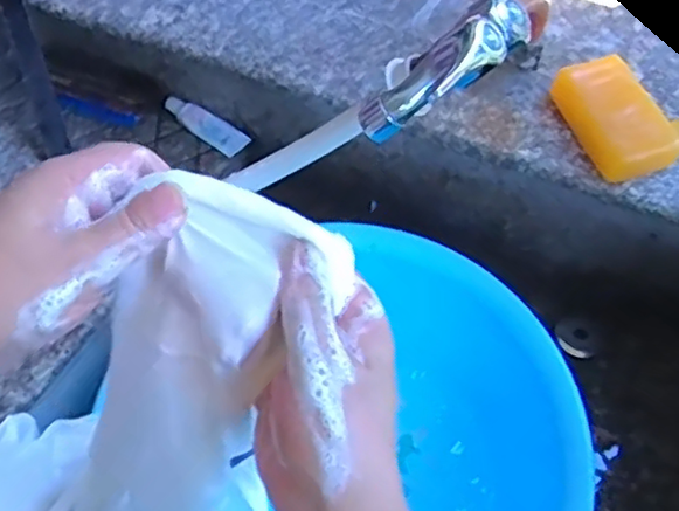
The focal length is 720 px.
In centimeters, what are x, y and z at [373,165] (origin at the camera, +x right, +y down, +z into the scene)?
(3.3, -8.8, 70.5)

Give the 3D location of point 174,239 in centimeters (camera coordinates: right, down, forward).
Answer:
(-6.7, -0.7, 29.5)

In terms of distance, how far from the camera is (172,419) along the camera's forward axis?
377 mm

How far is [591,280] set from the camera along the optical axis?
2.347 feet

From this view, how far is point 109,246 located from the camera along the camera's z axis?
0.892ft

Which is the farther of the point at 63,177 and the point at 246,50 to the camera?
the point at 246,50

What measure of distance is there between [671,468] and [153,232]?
0.558m

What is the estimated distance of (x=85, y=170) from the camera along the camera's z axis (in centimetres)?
28.5

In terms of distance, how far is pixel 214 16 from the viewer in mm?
627

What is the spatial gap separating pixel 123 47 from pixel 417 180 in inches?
12.74

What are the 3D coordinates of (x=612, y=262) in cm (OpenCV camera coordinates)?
(26.5, 0.7, 69.7)

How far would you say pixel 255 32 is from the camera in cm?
61.7

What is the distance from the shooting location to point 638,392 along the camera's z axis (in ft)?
2.233

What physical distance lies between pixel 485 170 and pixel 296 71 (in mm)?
193

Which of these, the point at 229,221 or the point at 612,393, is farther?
the point at 612,393

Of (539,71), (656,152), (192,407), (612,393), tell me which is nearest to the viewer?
(192,407)

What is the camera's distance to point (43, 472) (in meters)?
0.479

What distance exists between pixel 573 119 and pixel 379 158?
19.6cm

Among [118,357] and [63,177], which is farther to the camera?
[118,357]

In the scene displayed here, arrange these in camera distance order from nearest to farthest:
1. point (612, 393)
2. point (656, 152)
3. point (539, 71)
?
point (656, 152) → point (539, 71) → point (612, 393)

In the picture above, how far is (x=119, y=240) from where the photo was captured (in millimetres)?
274

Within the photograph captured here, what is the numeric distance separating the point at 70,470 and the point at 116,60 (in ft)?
1.405

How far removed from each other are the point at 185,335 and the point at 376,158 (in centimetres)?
41.1
